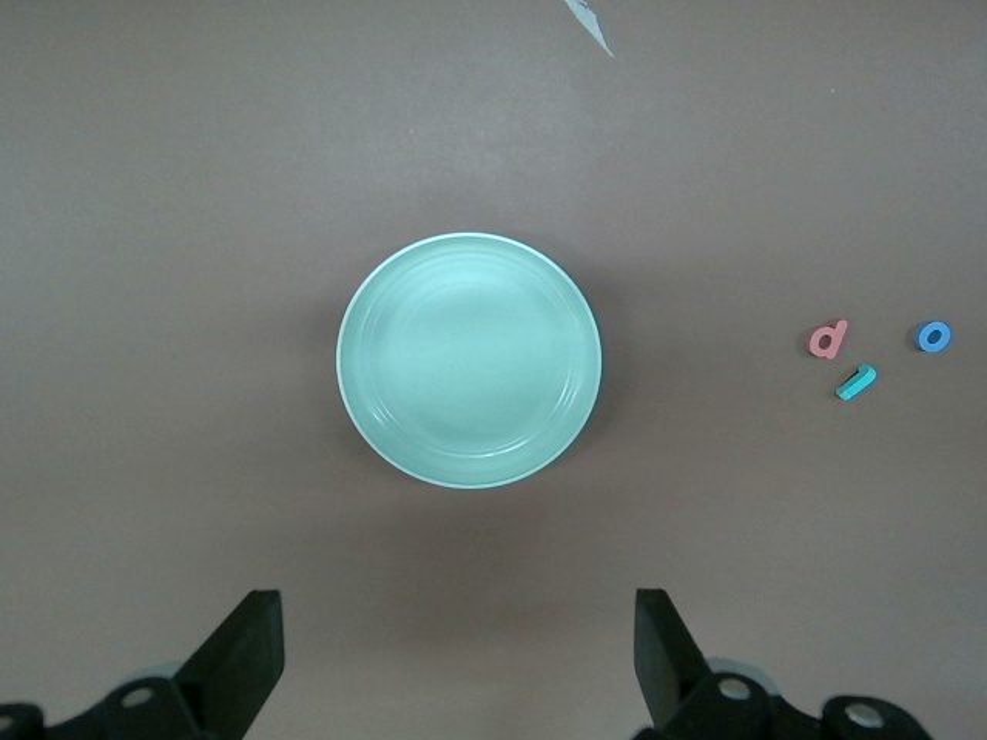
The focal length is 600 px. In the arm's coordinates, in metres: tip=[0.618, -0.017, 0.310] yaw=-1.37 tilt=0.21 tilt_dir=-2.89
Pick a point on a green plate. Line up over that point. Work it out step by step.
Green plate: at (471, 358)
Where the gripper would land: (479, 338)
Offset right in the picture: about -0.007 m
Offset up in the picture: about -0.016 m
Picture right, in the arm's axes = (cos(yaw), sin(yaw)) = (cos(-1.37), sin(-1.37)) = (0.199, -0.980)
Picture up, in the arm's axes = (-sin(yaw), cos(yaw)) = (0.980, 0.199)
Move = offset right * picture right + offset up * picture up = -0.007 * (0.199, -0.980) + (-0.016) * (0.980, 0.199) = (-0.017, 0.004) m
Goal = tip + move = (0.618, -0.017) + (-0.017, 0.004) = (0.601, -0.013) m
Length of the move = sqrt((-0.017)^2 + 0.004^2) = 0.017 m
Lined up to begin with (within 0.02 m)? 0.017 < 0.02, so yes
